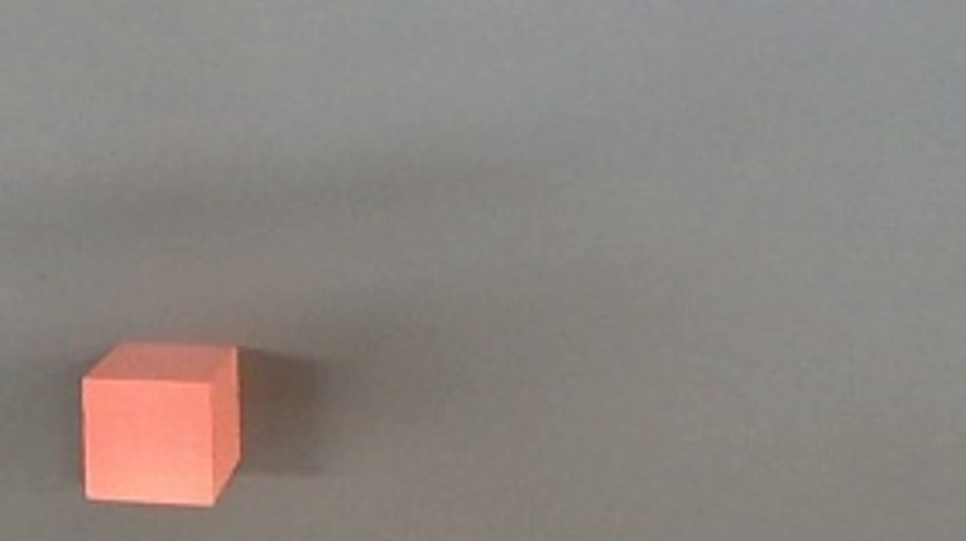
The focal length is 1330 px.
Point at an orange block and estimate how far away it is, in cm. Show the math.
Location: (162, 412)
Edge pixels: (161, 344), (161, 501)
Size in pixels = 501 − 344 = 157 px
True size ≈ 7.6 cm
Depth = focal length × true size / size in pixels = 1330 × 7.6 / 157 = 64.4 cm
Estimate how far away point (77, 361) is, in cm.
68.4
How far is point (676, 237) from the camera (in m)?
0.64
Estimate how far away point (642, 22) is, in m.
0.63
